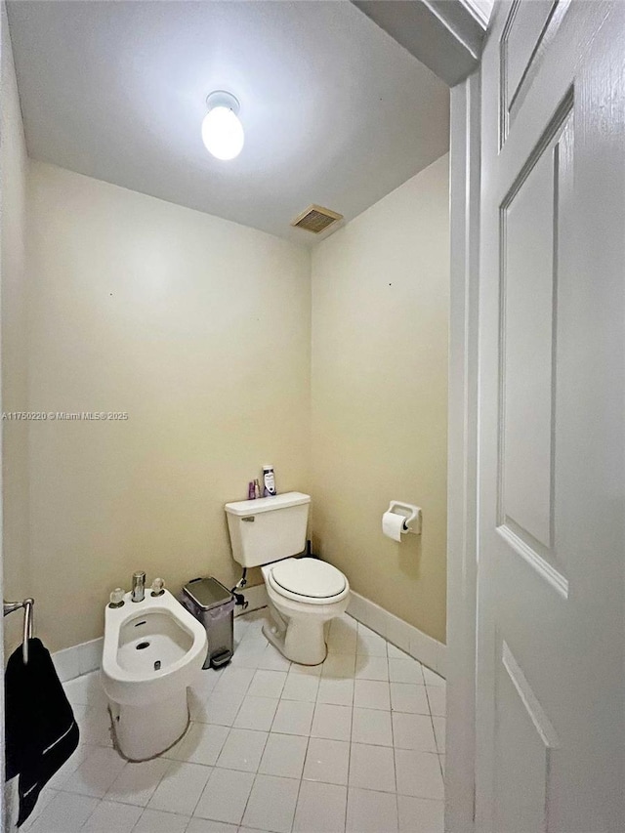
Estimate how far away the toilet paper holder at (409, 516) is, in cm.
164.0
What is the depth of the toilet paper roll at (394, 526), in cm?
162.6
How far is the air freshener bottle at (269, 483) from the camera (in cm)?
205.7
